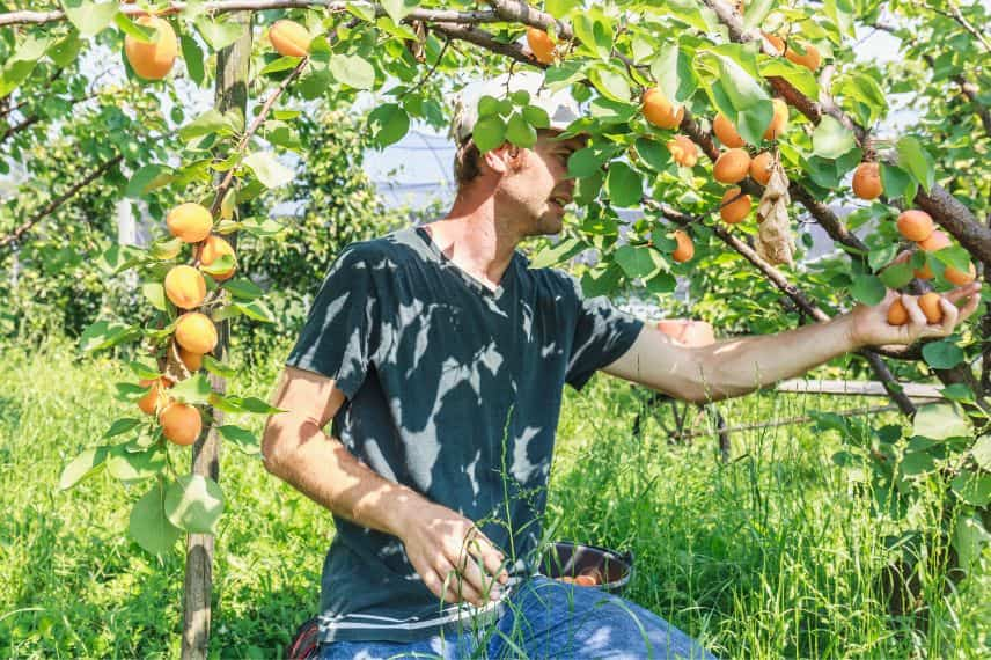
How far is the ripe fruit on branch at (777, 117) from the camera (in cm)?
130.3
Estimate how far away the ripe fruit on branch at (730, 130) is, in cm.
132.3
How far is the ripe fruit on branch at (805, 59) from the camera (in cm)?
135.2
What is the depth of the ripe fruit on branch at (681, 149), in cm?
153.0
